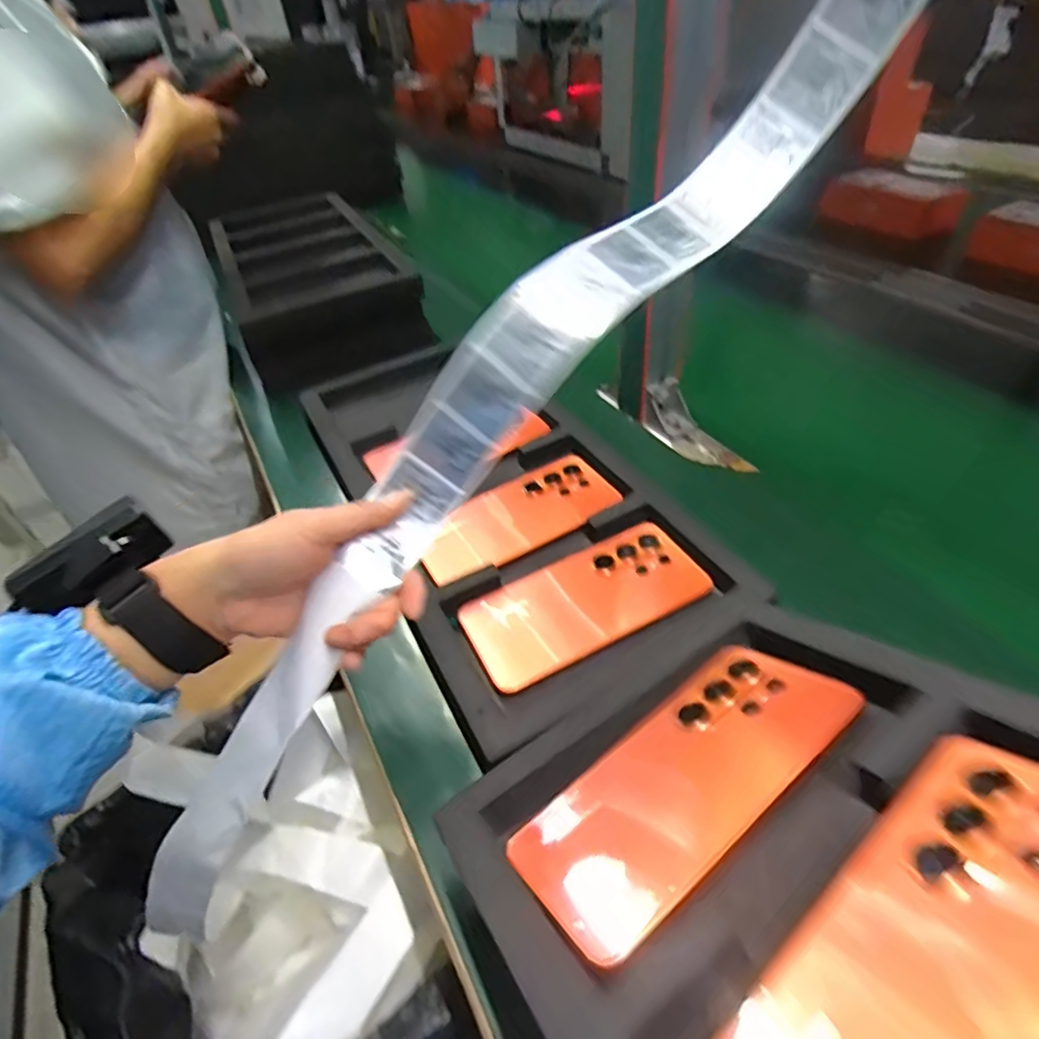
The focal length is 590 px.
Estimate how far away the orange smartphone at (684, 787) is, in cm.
27.6
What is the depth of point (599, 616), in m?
0.418
